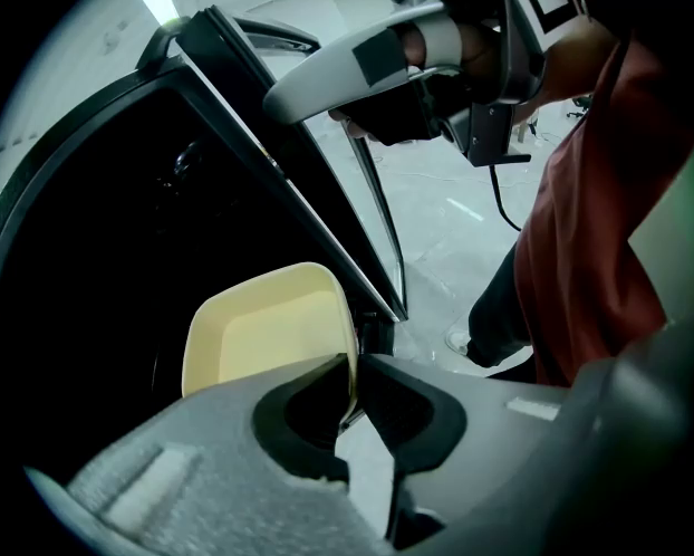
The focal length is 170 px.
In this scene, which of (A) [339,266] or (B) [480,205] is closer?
(A) [339,266]

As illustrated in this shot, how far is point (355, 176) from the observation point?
1.409 ft

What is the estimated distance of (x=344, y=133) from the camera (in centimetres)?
35.6

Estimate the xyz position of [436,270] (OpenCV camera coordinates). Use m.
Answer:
(0.509, -0.039, 0.884)

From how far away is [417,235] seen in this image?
1026 mm

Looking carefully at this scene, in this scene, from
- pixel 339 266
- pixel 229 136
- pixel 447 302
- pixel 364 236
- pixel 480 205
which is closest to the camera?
pixel 229 136

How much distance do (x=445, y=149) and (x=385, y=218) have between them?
4.779ft

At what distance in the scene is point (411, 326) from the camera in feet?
2.711

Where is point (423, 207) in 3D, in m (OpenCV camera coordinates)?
(0.554, -0.513, 1.097)

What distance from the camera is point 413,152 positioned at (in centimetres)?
141.4

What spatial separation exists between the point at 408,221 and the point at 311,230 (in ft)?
3.402

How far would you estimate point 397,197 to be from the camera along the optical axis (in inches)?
48.63

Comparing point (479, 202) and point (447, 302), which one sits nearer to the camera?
point (447, 302)

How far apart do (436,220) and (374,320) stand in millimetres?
802

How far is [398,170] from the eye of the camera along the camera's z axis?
4.506 ft

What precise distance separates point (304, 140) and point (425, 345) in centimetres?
89.2

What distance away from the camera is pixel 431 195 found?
1.109m
